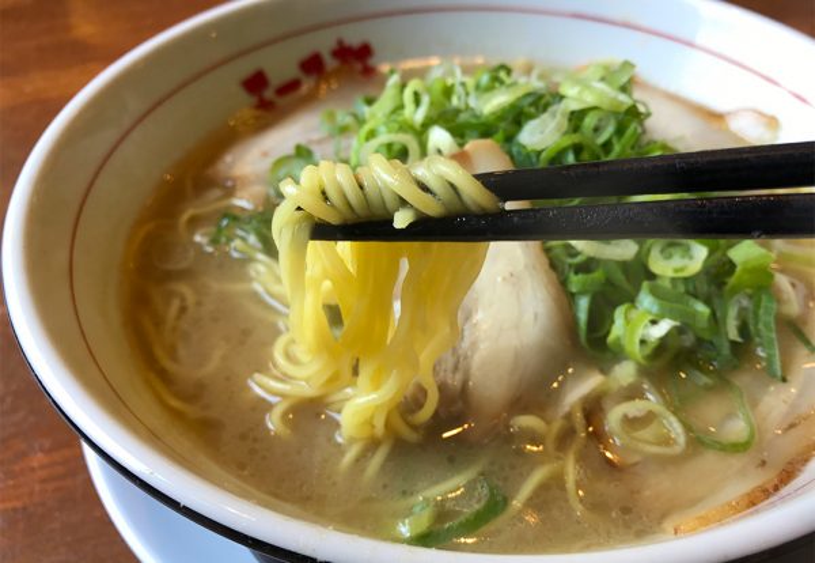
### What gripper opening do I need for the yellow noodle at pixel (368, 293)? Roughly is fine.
39 millimetres

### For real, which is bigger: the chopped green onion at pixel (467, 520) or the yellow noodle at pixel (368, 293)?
The yellow noodle

